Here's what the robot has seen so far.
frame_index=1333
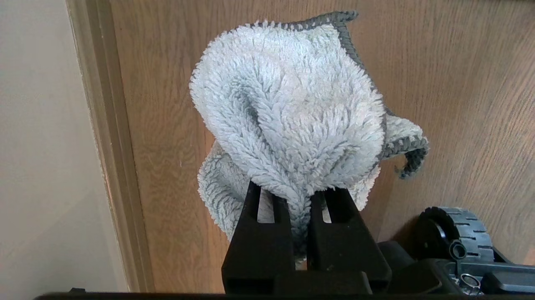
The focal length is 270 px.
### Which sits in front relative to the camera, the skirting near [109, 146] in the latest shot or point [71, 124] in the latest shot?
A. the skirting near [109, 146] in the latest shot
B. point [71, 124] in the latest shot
B

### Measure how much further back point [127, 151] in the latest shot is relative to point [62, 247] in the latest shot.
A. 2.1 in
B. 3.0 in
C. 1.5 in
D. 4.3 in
D

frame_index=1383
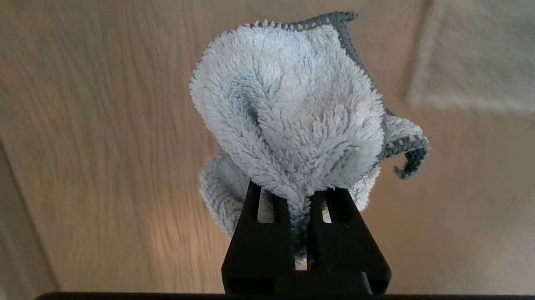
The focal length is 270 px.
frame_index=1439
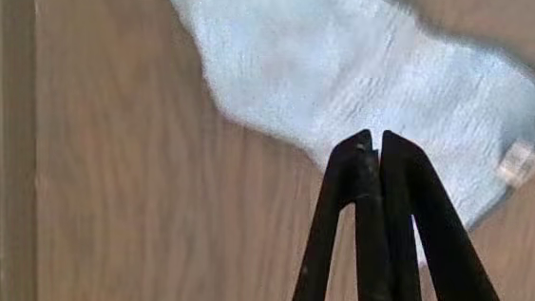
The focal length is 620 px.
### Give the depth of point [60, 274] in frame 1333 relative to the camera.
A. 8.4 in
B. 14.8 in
B

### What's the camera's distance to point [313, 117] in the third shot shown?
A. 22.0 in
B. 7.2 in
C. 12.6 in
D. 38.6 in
C

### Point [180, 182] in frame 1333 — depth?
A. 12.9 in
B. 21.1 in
B

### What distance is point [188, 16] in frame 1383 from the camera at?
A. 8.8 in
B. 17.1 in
A

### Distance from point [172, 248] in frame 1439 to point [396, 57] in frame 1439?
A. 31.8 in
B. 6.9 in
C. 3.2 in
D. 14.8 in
B

